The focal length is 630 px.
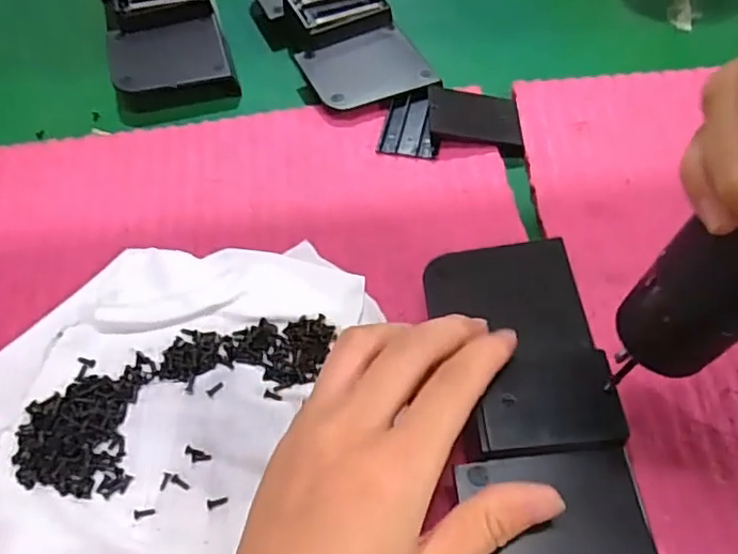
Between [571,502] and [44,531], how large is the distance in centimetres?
21.1

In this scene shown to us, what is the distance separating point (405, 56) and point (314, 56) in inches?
2.21

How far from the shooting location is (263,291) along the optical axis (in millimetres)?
309

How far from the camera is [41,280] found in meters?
0.334

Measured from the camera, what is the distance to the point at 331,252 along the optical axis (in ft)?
1.077

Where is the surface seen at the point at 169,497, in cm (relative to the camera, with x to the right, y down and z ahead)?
(-8.3, 9.2, 26.7)

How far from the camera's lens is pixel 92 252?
340 millimetres

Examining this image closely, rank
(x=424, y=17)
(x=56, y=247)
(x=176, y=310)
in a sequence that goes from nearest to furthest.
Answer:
(x=176, y=310) < (x=56, y=247) < (x=424, y=17)

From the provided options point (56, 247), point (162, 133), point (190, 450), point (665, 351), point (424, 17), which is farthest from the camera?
point (424, 17)

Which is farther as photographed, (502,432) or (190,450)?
(190,450)

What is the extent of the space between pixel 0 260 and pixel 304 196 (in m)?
0.163

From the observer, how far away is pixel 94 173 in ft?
1.205

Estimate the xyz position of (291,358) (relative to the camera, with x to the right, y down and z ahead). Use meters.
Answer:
(-0.036, 0.038, 0.295)

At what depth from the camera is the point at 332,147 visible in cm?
36.8

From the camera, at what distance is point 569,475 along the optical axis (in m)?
0.242

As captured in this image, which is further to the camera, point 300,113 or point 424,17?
point 424,17

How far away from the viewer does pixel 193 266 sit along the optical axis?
32.4 cm

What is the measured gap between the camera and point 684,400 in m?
0.275

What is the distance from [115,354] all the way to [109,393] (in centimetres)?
2.0

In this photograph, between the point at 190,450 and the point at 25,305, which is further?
the point at 25,305

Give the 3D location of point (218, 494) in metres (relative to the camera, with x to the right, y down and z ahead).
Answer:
(-0.062, 0.090, 0.265)

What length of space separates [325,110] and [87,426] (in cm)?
21.5

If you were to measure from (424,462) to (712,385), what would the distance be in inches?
6.17
